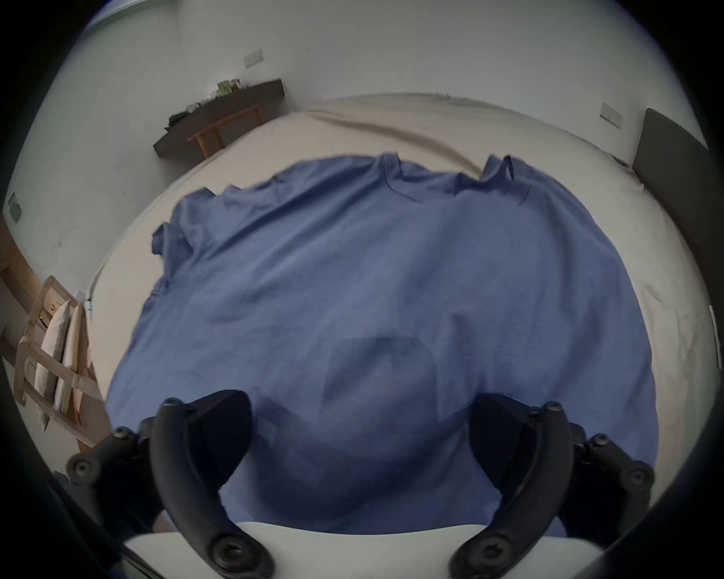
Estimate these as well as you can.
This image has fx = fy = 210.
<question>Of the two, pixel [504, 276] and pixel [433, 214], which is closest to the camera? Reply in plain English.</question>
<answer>Pixel [504, 276] sits closer.</answer>
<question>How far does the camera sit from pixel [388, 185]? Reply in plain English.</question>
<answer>It's 0.238m away.</answer>
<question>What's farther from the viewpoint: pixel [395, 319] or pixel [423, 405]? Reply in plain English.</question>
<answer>I'd go with pixel [395, 319].</answer>
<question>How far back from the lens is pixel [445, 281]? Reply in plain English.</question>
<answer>0.159m from the camera.</answer>
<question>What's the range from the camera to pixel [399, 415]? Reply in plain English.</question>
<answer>Around 0.113m.</answer>
